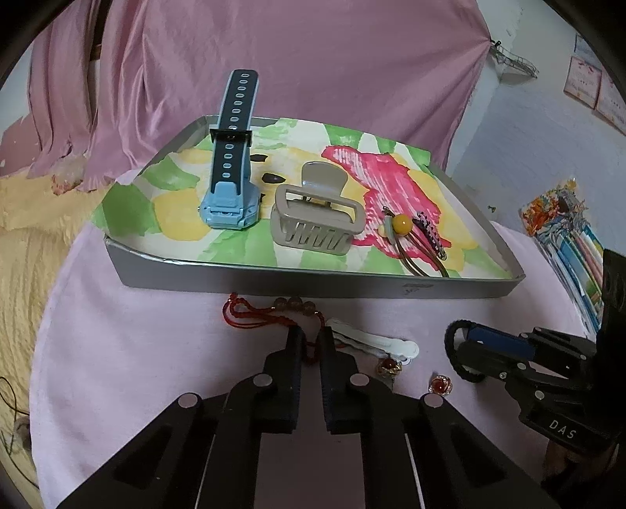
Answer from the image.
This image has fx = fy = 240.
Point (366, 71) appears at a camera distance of 652 mm.
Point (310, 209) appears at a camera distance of 148 mm.
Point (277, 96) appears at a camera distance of 682 mm.
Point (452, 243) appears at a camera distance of 229 mm.
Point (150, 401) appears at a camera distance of 83 mm.
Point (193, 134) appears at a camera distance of 219 mm.
